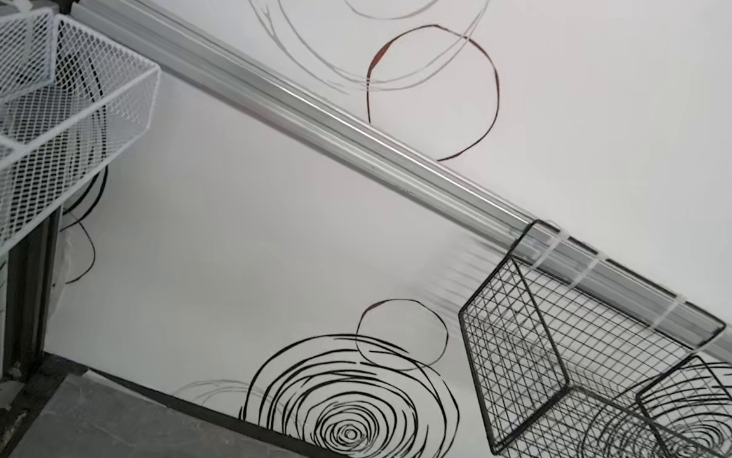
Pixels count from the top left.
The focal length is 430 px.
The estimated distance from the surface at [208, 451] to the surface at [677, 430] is 65.3 cm.
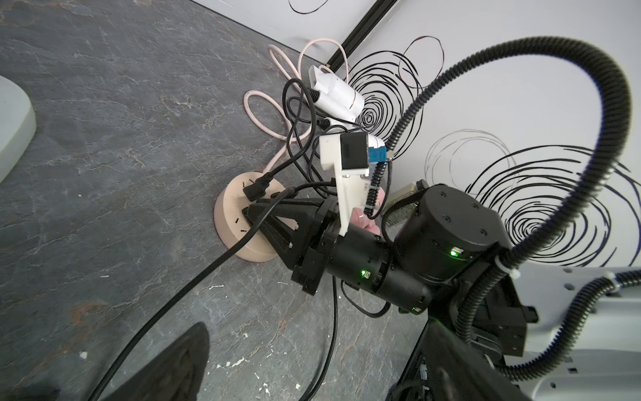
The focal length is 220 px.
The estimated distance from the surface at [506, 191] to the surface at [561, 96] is 20.1 cm.
